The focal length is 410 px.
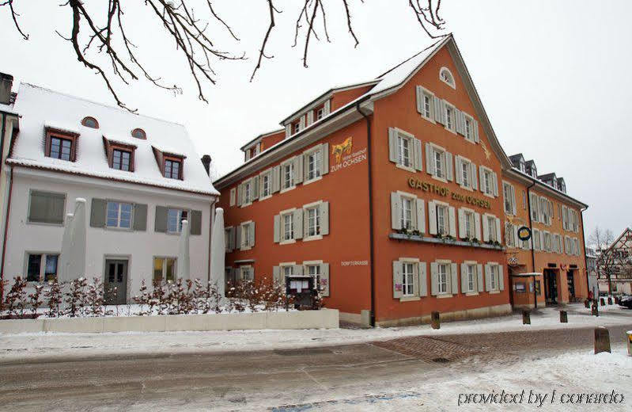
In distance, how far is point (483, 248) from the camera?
74.0ft

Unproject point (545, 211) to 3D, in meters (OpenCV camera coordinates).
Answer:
(18.53, 0.48, 33.03)

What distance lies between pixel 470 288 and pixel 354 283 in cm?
812

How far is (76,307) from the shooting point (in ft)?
43.1

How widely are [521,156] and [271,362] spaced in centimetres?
3123

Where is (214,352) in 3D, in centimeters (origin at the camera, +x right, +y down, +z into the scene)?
(-252, 365, 1017)

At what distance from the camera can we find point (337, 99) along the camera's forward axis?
20.2 meters

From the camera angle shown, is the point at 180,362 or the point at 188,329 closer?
the point at 180,362

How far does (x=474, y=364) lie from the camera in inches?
380

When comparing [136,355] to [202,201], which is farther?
[202,201]

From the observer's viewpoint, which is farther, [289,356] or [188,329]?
[188,329]

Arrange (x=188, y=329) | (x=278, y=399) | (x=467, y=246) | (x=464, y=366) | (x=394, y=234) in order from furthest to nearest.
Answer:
(x=467, y=246)
(x=394, y=234)
(x=188, y=329)
(x=464, y=366)
(x=278, y=399)

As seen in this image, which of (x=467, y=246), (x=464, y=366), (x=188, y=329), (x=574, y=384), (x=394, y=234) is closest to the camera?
(x=574, y=384)

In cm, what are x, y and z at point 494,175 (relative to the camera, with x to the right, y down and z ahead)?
(1113, -190, 2545)

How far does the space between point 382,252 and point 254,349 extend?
7.07 meters

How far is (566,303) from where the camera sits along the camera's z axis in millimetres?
32688

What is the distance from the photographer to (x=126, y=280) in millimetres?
20812

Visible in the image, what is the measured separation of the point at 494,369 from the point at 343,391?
405cm

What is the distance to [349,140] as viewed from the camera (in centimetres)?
1808

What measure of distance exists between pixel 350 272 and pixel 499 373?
8.68m

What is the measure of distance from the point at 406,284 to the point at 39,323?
13129 millimetres

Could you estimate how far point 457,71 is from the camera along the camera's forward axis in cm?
2352

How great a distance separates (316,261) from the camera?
18.7m
